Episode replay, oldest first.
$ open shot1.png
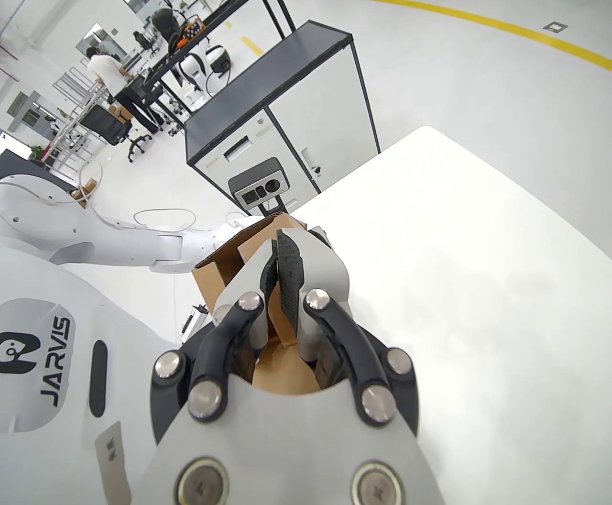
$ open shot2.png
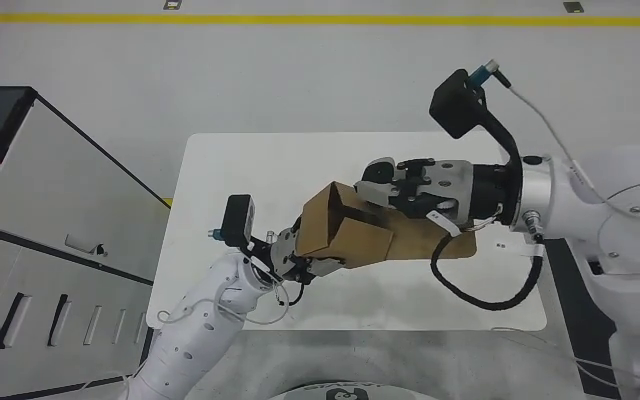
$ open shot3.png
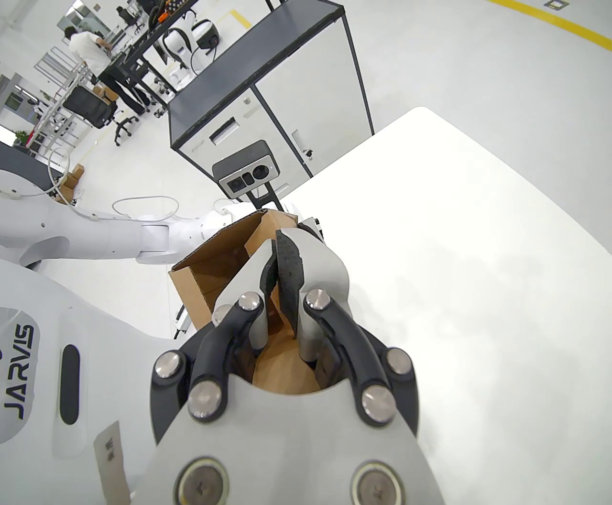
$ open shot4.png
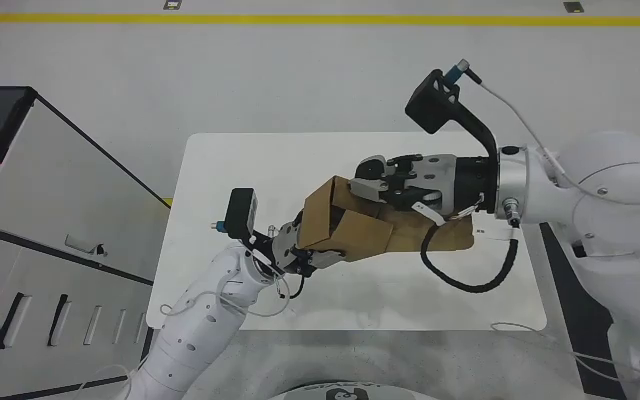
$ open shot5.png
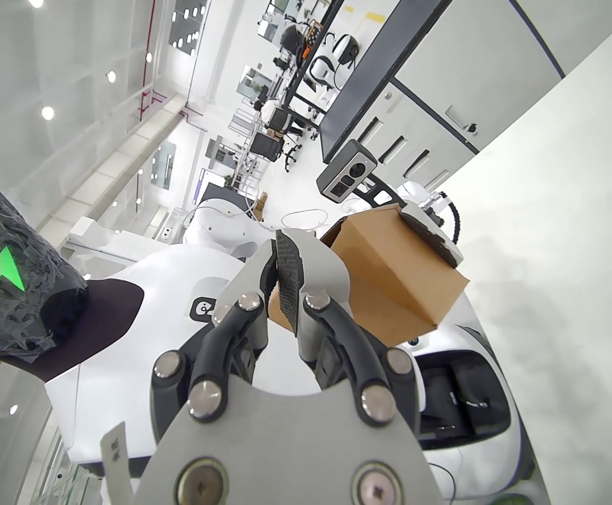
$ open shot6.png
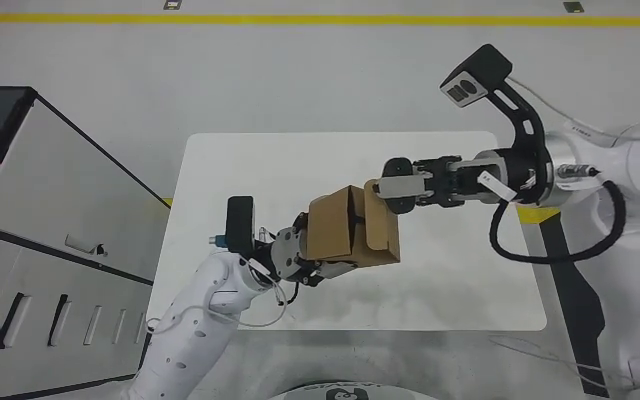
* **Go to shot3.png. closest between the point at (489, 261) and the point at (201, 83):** The point at (489, 261)
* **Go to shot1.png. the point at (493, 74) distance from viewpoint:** 1.48 m
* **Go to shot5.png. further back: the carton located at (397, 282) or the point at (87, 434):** The point at (87, 434)
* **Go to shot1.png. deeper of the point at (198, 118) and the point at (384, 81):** The point at (384, 81)
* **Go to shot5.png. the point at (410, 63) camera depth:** 0.71 m
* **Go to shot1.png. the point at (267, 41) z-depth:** 3.23 m
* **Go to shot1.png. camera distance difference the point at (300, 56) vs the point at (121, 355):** 0.59 m
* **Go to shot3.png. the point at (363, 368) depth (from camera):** 0.06 m
